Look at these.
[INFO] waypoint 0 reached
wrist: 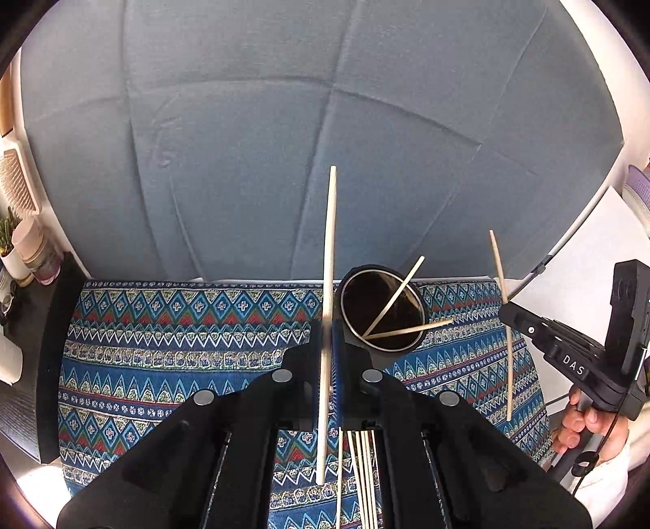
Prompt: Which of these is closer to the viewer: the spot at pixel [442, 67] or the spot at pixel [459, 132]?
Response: The spot at pixel [442, 67] is nearer the lens.

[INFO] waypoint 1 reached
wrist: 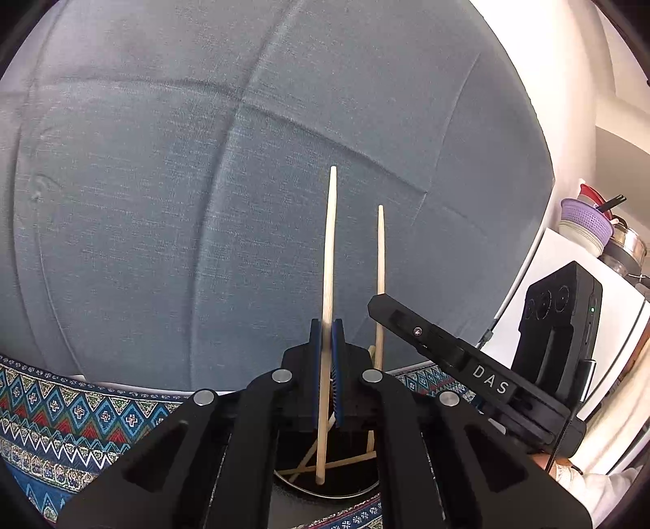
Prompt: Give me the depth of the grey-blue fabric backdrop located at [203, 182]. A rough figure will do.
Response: The grey-blue fabric backdrop located at [203, 182] sits about 6 in away.

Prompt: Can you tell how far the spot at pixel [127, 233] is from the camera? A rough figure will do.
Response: 6 in, roughly.

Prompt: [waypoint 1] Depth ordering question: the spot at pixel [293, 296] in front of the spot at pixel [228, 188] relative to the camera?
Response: no

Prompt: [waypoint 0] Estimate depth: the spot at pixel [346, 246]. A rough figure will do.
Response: Estimated at 15 in.

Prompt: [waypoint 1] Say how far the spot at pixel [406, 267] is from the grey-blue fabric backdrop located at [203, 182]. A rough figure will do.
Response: Best guess: 10 in.

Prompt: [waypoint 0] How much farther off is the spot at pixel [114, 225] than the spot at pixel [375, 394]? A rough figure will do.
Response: Estimated 7 in.

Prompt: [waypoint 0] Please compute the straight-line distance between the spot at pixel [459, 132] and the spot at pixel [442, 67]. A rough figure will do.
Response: About 3 in, straight-line.

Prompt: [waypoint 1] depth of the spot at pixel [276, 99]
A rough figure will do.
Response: Its depth is about 6 in.

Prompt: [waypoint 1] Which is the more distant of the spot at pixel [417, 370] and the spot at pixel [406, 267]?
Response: I'd go with the spot at pixel [417, 370].

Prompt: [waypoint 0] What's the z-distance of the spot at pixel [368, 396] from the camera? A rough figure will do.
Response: Approximately 3 in.

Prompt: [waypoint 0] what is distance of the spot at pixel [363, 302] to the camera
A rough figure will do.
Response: It's 12 in away.

